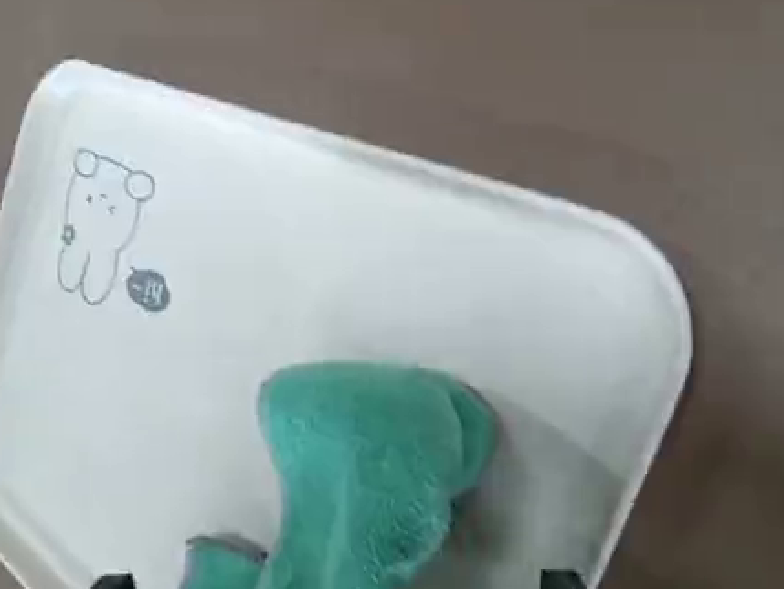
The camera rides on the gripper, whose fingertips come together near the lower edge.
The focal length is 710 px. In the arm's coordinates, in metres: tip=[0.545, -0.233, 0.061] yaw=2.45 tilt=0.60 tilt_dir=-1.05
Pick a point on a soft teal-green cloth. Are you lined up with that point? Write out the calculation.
Soft teal-green cloth: pixel (375, 445)
Spot straight below the gripper: (381, 565)
Offset right in the image ≈ -0.008 m
Offset up in the image ≈ 0.027 m
Image right, in the arm's axes = (cos(yaw), sin(yaw)) = (cos(2.45), sin(2.45)) = (-0.770, 0.638)
Image up, in the arm's axes = (-sin(yaw), cos(yaw)) = (-0.638, -0.770)
Move = offset right × image right + offset up × image up = -0.008 × (-0.770, 0.638) + 0.027 × (-0.638, -0.770) = (-0.011, -0.026) m
New position = tip + move = (0.545, -0.233) + (-0.011, -0.026) = (0.534, -0.259) m
Distance to move = √((-0.011)² + (-0.026)²) = 0.028 m
Lined up (within 0.02 m)? 0.028 ≥ 0.02, so no
